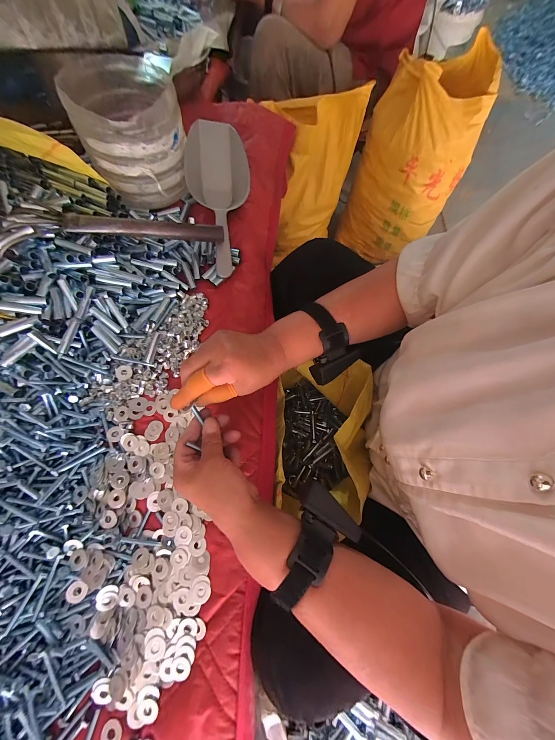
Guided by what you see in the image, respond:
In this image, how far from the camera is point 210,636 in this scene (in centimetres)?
30.0

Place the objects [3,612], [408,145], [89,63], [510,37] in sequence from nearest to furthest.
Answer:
1. [3,612]
2. [89,63]
3. [408,145]
4. [510,37]

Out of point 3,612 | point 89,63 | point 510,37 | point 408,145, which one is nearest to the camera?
point 3,612

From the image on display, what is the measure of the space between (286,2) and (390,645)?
1134 millimetres

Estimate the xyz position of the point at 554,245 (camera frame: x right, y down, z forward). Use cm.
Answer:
(17.6, -7.9, 17.2)

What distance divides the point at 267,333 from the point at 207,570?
0.295m

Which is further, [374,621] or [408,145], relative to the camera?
[408,145]

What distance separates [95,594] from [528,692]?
402mm

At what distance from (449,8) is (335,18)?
103.5 cm

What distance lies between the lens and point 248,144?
53.9 centimetres

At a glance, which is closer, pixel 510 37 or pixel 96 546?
pixel 96 546

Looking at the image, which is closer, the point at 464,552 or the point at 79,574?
the point at 464,552

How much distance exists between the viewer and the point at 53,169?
39.7 cm

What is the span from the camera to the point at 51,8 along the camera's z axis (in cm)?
39.0

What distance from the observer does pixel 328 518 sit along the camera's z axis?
0.277m

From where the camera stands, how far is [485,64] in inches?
26.07

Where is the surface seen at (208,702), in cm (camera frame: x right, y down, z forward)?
(-7.1, 34.2, 27.8)

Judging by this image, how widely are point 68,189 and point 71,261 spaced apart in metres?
0.129

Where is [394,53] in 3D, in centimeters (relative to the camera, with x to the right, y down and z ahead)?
(32.5, -88.3, 75.4)

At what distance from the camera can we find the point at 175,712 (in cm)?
27.8

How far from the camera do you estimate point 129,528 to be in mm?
349

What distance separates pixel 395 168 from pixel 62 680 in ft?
3.579

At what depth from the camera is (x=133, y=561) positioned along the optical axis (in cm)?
32.9
